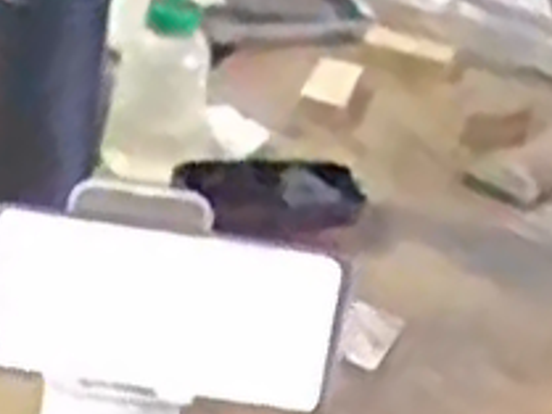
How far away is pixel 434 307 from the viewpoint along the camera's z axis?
0.94m

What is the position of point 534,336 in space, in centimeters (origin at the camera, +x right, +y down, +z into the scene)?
(14.8, 7.5, 93.1)

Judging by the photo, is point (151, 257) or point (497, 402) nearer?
point (151, 257)

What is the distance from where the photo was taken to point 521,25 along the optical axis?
129.3cm

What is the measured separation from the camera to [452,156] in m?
1.05

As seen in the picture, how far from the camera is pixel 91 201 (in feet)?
2.35

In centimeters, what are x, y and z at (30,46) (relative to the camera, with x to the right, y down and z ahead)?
(-11.9, -7.9, 76.3)

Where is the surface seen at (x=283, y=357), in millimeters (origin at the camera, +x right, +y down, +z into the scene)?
(4, 70, 738)

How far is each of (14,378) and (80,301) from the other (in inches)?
2.17

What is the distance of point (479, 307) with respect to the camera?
3.071 feet

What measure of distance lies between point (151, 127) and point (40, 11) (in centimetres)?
22.5

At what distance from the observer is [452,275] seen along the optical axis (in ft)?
3.09

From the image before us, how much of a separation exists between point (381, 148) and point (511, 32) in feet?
0.90

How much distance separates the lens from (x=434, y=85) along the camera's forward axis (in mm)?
1167

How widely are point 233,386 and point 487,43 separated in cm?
60.7

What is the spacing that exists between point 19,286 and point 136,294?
0.175 ft

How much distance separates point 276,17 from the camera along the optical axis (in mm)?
1166

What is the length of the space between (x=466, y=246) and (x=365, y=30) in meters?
0.25

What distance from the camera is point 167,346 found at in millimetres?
725

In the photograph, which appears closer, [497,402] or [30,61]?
[30,61]
